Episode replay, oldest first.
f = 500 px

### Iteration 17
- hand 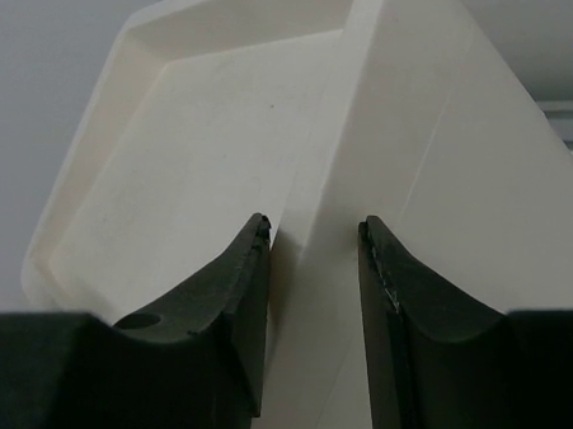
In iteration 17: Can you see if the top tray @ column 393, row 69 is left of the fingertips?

No.


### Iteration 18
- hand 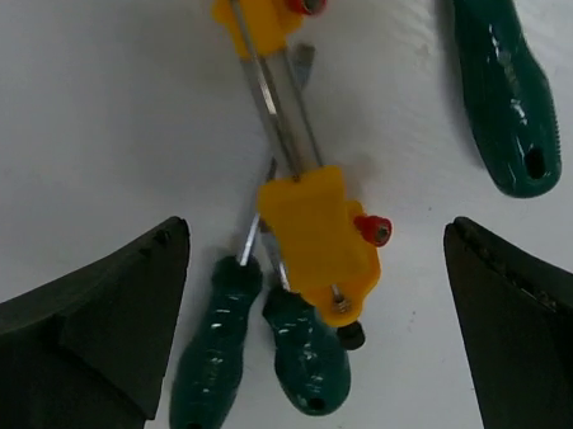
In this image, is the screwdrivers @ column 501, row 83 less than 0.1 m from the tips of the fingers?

Yes.

